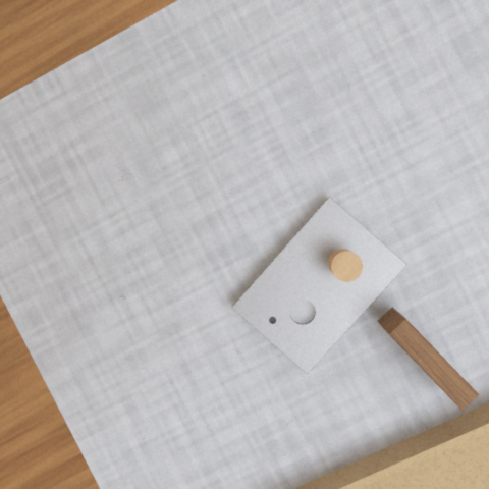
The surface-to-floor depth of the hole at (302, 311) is 0.2 in.
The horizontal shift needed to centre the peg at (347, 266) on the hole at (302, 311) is 1.6 in.
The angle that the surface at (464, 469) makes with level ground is 0°.
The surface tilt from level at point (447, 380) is 0°.
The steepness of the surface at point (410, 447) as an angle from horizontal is 90°.
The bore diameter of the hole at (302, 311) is 0.7 in.
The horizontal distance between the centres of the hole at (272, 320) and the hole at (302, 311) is 0.8 in.
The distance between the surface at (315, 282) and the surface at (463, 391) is 4.2 in.
